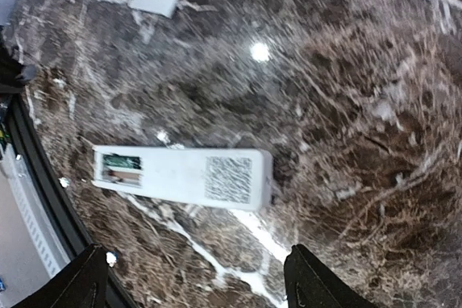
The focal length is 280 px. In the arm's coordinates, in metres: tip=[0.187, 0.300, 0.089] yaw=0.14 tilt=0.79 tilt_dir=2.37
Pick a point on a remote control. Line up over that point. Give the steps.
Remote control: pixel (184, 177)
Where the gripper would land: (266, 220)
Offset right in the image ~ -0.047 m
Offset up in the image ~ 0.028 m
Image right, in the arm's axes = (cos(yaw), sin(yaw)) = (cos(0.14), sin(0.14)) = (0.990, 0.140)
Image up, in the arm's axes = (-sin(yaw), cos(yaw)) = (-0.140, 0.990)
Move = offset right * image right + offset up * image up = -0.047 * (0.990, 0.140) + 0.028 * (-0.140, 0.990) = (-0.050, 0.021) m
Target = tip + move = (0.187, 0.300) + (-0.050, 0.021) = (0.137, 0.321) m
Length of the move = sqrt((-0.050)**2 + 0.021**2) = 0.054 m
Lined up to begin with (within 0.02 m)? 0.054 >= 0.02, so no
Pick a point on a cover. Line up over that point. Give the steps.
Cover: pixel (155, 1)
Where the gripper would land: (266, 220)
Offset right in the image ~ -0.093 m
Offset up in the image ~ 0.180 m
Image right, in the arm's axes = (cos(yaw), sin(yaw)) = (cos(0.14), sin(0.14)) = (0.990, 0.140)
Image up, in the arm's axes = (-sin(yaw), cos(yaw)) = (-0.140, 0.990)
Move = offset right * image right + offset up * image up = -0.093 * (0.990, 0.140) + 0.180 * (-0.140, 0.990) = (-0.117, 0.165) m
Target = tip + move = (0.187, 0.300) + (-0.117, 0.165) = (0.070, 0.465) m
Length of the move = sqrt((-0.117)**2 + 0.165**2) = 0.202 m
Lined up to begin with (within 0.02 m)? 0.202 >= 0.02, so no
